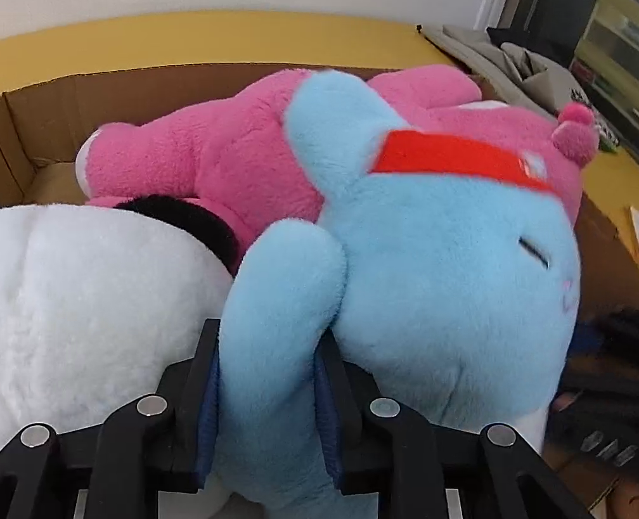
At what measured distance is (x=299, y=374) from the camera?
0.095 metres

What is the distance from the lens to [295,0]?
61.9cm

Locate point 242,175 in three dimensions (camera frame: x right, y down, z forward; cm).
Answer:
(-3.7, -4.0, 18.1)

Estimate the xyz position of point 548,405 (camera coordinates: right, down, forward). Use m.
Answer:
(0.072, 0.046, 0.100)

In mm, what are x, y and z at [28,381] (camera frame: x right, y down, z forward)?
(-65, 30, 67)

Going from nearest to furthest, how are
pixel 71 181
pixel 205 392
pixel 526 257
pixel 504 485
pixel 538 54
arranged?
pixel 504 485, pixel 205 392, pixel 526 257, pixel 71 181, pixel 538 54

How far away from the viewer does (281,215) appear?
17.5cm

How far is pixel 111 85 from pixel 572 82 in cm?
79.4

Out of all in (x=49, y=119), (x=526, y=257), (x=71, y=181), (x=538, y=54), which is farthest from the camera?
(x=538, y=54)

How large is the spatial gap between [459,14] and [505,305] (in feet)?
3.011

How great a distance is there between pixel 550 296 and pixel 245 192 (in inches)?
5.44

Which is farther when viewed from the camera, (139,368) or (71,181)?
(71,181)

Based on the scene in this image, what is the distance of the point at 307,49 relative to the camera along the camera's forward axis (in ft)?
1.694

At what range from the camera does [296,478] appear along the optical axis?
0.097 m

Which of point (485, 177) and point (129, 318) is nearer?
point (129, 318)

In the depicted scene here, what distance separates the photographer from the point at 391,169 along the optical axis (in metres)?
0.113

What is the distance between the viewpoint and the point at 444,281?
0.316 ft

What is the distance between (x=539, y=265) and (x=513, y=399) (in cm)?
3.8

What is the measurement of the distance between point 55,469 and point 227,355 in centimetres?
5.0

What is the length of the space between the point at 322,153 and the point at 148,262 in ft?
0.200

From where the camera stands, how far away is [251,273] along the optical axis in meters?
0.094

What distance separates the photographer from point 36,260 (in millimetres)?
79

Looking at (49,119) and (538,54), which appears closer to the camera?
(49,119)
